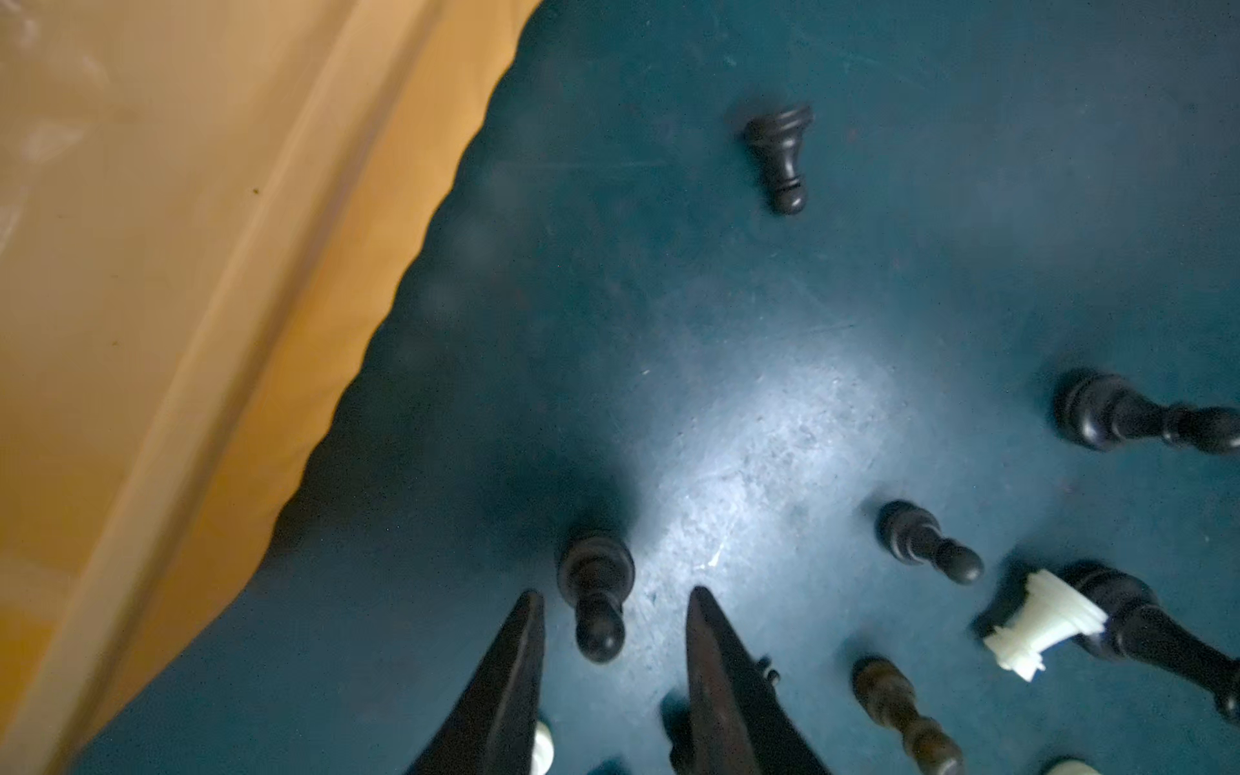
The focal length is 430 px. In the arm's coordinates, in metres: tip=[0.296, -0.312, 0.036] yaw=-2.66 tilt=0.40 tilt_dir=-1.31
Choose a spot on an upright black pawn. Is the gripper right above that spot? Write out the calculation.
Upright black pawn: at (594, 591)
Spot straight below the gripper: (614, 622)
Offset right in the picture ≈ -0.004 m
Offset up in the picture ≈ 0.002 m
Picture right, in the arm's axes = (cos(yaw), sin(yaw)) = (cos(-2.66), sin(-2.66)) = (-0.886, -0.463)
Picture up, in the arm's axes = (-sin(yaw), cos(yaw)) = (0.463, -0.886)
Move = offset right × picture right + offset up × picture up = -0.004 × (-0.886, -0.463) + 0.002 × (0.463, -0.886) = (0.004, 0.000) m
New position = tip + move = (0.296, -0.312) + (0.004, 0.000) = (0.300, -0.312) m
Distance to move = √(0.004² + 0.000²) = 0.004 m
Lined up (within 0.02 m)? 0.004 < 0.02, so yes
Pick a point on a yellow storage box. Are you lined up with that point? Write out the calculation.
Yellow storage box: at (167, 267)
Spot straight below the gripper: (614, 622)
Offset right in the picture ≈ -0.103 m
Offset up in the picture ≈ 0.075 m
Picture right, in the arm's axes = (cos(yaw), sin(yaw)) = (cos(-2.66), sin(-2.66)) = (-0.886, -0.463)
Picture up, in the arm's axes = (-sin(yaw), cos(yaw)) = (0.463, -0.886)
Move = offset right × picture right + offset up × picture up = -0.103 × (-0.886, -0.463) + 0.075 × (0.463, -0.886) = (0.126, -0.019) m
New position = tip + move = (0.296, -0.312) + (0.126, -0.019) = (0.422, -0.331) m
Distance to move = √(0.126² + (-0.019)²) = 0.127 m
Lined up (within 0.02 m)? 0.127 ≥ 0.02, so no
